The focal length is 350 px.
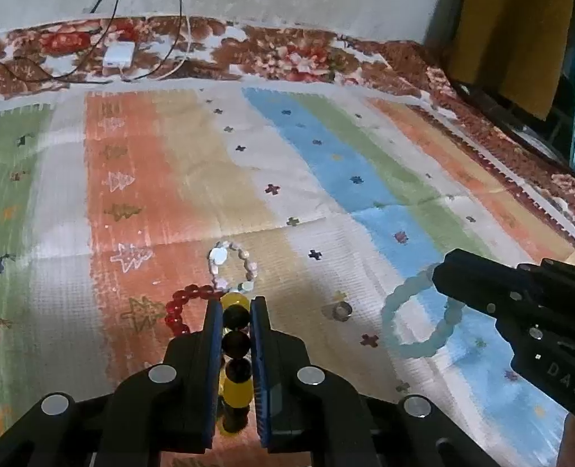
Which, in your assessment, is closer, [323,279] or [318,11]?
[323,279]

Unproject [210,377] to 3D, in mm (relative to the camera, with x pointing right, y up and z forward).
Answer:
(-18, -36, 78)

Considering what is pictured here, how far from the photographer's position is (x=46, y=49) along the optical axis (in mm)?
610

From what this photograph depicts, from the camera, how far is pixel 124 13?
2.423 ft

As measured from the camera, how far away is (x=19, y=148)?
0.385 metres

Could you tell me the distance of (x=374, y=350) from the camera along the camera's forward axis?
1.019ft

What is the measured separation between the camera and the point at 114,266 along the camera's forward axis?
11.91 inches

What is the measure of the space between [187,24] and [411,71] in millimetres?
743

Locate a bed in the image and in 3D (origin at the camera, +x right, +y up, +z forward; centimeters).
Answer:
[166,37], at (-30.1, 51.4, 76.0)

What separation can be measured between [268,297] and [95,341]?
164 millimetres

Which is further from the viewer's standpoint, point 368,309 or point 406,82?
point 406,82

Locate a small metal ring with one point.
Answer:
(340, 310)

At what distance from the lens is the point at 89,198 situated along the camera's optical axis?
1.170ft

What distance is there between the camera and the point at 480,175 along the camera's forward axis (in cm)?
70.9

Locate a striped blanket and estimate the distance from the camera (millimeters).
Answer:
(32, 221), 306 millimeters

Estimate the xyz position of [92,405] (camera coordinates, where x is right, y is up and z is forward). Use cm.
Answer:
(-4.3, -4.1, 6.3)

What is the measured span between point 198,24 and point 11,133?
1.996 feet

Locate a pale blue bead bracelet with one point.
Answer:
[417,321]

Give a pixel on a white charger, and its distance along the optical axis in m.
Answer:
[117,55], 0.666 m

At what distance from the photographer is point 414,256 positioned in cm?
42.8

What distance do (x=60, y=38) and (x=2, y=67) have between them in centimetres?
18.1

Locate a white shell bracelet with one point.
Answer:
(233, 265)

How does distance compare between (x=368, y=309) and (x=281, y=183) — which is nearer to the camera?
(x=368, y=309)
